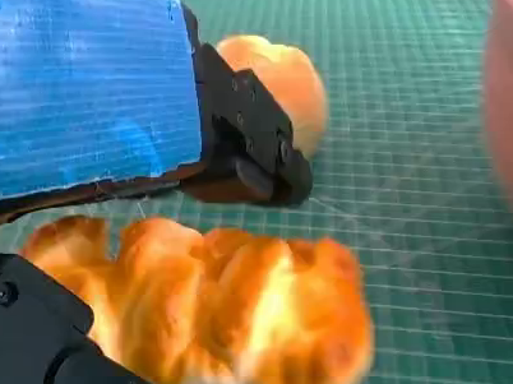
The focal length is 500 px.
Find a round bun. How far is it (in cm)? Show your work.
Location: (291, 74)
Edges: (247, 35), (324, 130)
Size in the image = √((324 − 247)² + (130 − 35)²) = 122 px
Physical size ≈ 5.5 cm
Depth = focal length × physical size ÷ size in the image = 500 × 5.5 ÷ 122 = 22.5 cm
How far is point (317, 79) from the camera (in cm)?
22.4
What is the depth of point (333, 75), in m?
0.30
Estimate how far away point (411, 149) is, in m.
0.25
